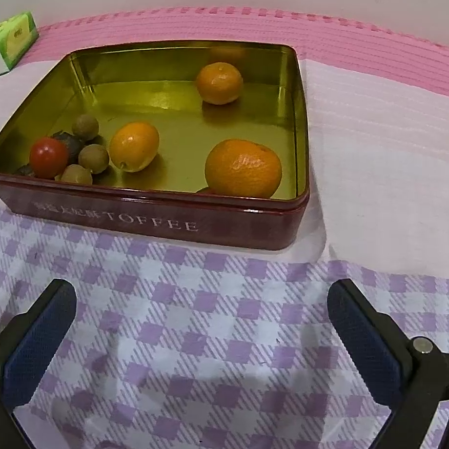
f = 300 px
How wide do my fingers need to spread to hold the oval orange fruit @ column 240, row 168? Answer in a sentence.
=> It measures about 40 mm.
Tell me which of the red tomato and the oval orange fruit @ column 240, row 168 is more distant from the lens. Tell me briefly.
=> Farther: the red tomato
